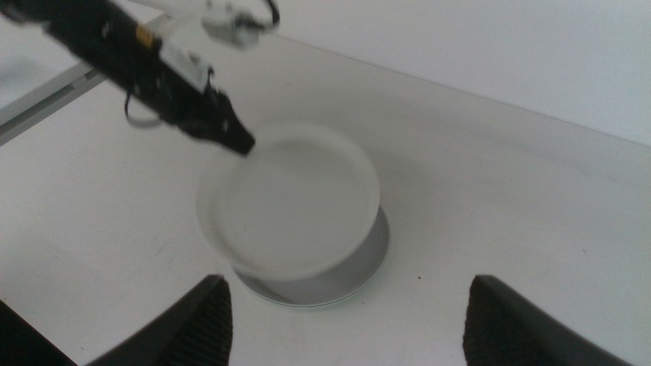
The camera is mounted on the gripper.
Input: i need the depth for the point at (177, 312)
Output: I'd estimate 9.4 cm.
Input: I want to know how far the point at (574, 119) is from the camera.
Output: That's 64.9 cm.
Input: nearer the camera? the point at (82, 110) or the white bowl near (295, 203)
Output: The white bowl near (295, 203) is closer to the camera.
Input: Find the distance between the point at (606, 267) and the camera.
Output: It's 49.0 cm away.
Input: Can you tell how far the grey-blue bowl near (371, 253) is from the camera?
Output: 51.6 cm, roughly.
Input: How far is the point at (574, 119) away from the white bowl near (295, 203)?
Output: It's about 42.7 cm.
